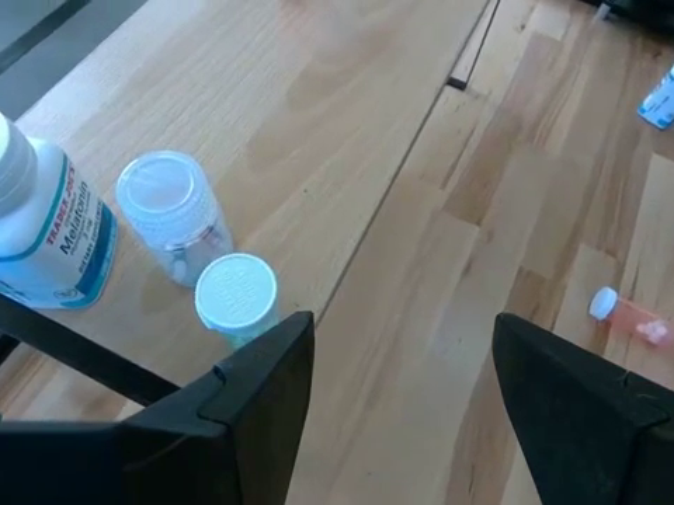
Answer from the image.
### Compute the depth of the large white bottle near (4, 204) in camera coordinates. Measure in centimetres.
Around 15.3 cm.

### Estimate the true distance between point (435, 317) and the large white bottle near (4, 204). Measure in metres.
Around 0.288 m.

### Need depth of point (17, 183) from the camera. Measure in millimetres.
Around 154 mm.

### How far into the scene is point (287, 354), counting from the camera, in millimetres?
Around 81 mm.

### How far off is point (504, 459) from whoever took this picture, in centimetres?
Around 31.7 cm.

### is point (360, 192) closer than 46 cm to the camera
Yep.

